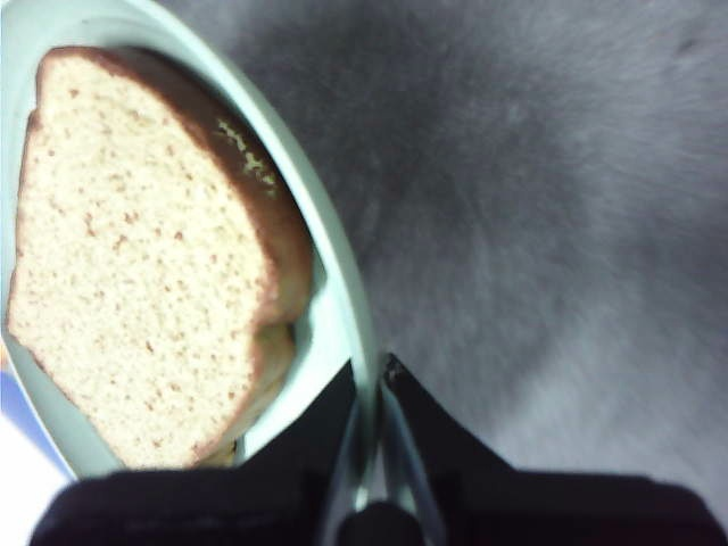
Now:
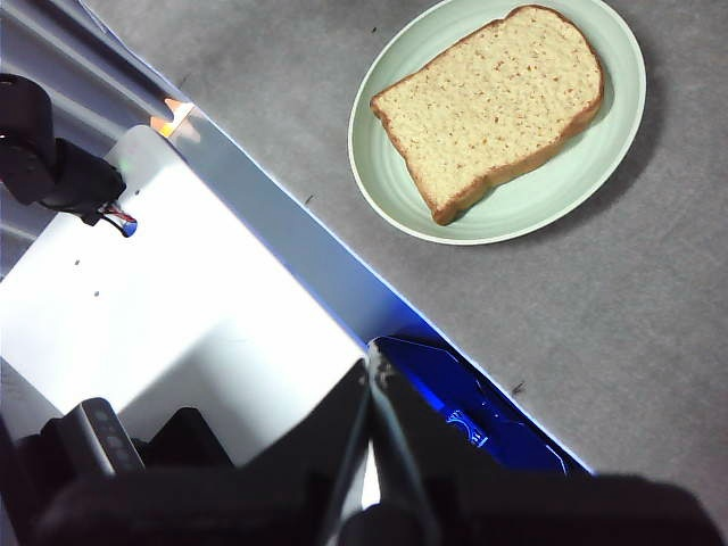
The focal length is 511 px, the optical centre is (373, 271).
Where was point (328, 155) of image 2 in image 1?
hidden
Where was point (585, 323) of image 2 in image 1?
out of view
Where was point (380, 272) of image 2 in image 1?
hidden
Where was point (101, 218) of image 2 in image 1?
out of view
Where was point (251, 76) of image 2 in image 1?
out of view
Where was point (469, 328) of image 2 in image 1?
out of view
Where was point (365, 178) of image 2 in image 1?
hidden
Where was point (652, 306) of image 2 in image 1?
out of view
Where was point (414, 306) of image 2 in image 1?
out of view
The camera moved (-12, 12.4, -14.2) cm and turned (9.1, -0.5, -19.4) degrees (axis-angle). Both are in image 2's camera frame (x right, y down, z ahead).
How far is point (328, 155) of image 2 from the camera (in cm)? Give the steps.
Same point in image 1: hidden, so can't triangulate
Depth ≈ 42.3 cm
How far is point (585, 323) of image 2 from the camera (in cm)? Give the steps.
Same point in image 1: out of view, so can't triangulate
Depth ≈ 30.8 cm
